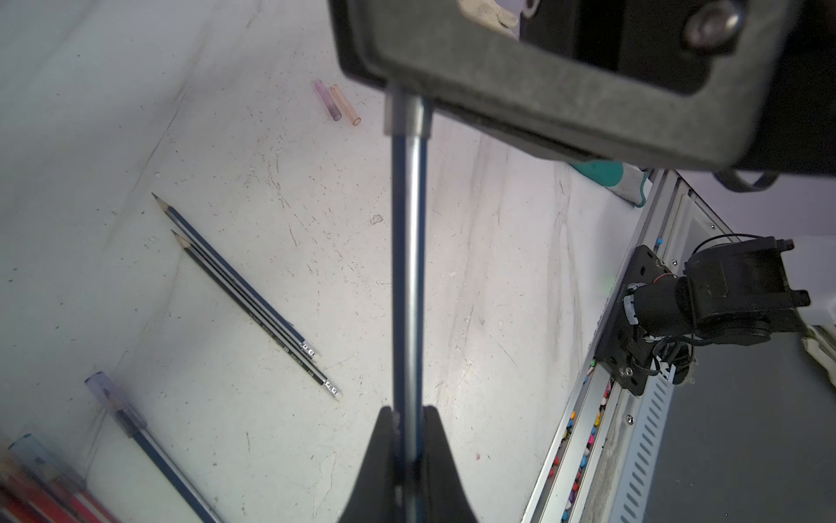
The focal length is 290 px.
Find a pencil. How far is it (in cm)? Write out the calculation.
Location: (198, 242)
Endpoints: (155, 199), (317, 361)
Span in the image = √((317 − 155)² + (361 − 199)²) = 229 px
True span ≈ 18.2 cm
Depth = focal length × true span ÷ span in the image = 290 × 18.2 ÷ 229 = 23.0 cm
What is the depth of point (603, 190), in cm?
45.8
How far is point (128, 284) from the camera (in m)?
0.221
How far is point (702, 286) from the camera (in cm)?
30.0
